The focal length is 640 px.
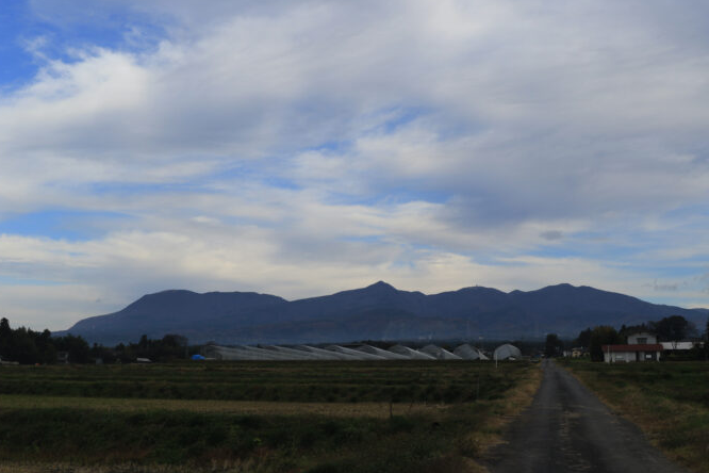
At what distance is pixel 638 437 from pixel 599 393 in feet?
91.4

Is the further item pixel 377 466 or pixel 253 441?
pixel 253 441

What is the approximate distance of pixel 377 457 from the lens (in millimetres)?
20030

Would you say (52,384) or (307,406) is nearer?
(307,406)

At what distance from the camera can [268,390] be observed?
5929cm

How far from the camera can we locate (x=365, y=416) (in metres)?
38.5

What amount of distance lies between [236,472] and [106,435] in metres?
13.1

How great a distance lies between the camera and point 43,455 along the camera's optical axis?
34.6 meters

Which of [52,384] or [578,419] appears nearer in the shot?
[578,419]

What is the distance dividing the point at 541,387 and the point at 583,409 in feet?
80.8

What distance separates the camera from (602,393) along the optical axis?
52282 mm

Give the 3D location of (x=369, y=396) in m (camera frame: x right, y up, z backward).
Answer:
(1.38, -14.44, -57.25)

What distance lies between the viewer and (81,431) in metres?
36.3

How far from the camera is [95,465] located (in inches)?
1236

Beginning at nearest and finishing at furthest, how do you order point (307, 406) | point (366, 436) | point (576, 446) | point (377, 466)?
1. point (377, 466)
2. point (576, 446)
3. point (366, 436)
4. point (307, 406)

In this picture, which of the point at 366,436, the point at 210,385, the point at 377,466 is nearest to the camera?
the point at 377,466

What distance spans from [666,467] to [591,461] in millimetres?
2196

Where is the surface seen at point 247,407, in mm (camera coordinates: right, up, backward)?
(-7974, -12748, -47325)

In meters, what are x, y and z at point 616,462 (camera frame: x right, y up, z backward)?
(8.41, -7.26, -20.45)

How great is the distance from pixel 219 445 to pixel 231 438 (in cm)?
71

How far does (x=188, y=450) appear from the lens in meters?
32.5

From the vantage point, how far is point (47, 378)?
77.5 meters

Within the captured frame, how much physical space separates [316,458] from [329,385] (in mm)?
39554
